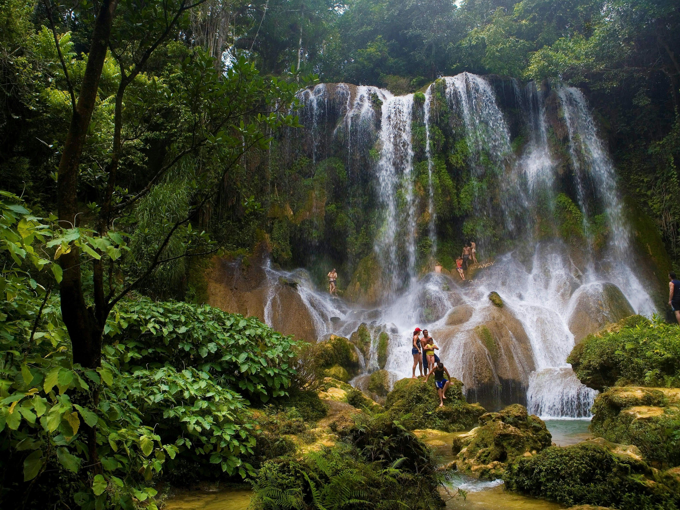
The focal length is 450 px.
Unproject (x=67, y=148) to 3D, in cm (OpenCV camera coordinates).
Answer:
(-150, -59, 252)

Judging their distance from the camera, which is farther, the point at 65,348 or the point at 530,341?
the point at 530,341

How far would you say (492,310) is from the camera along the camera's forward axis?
1406cm

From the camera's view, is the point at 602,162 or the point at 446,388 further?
the point at 602,162

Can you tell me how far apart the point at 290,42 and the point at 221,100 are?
27.5 metres

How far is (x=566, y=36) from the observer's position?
2336 cm

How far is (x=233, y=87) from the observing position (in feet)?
10.9

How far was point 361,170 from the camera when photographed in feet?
66.4

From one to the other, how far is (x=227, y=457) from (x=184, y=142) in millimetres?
3149

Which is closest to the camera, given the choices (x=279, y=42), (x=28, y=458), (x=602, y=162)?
(x=28, y=458)

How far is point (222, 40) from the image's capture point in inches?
695

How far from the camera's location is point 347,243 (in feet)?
65.3

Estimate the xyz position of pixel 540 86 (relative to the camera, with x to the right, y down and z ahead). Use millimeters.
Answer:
(9198, -7704, 20502)

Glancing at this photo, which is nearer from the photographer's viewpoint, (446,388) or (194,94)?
(194,94)

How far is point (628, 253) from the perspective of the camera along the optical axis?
16.6 m

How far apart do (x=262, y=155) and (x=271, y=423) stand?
15.9 m

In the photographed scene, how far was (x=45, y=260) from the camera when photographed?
211 cm

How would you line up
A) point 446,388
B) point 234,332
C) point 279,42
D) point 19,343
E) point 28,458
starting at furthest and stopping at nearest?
point 279,42 → point 446,388 → point 234,332 → point 19,343 → point 28,458

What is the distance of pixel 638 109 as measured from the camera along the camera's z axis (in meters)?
19.8

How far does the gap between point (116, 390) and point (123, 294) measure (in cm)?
118

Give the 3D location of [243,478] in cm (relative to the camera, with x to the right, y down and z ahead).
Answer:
(-84, 195, 397)

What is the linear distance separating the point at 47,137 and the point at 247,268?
24.4 feet

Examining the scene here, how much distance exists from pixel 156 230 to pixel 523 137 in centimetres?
2002
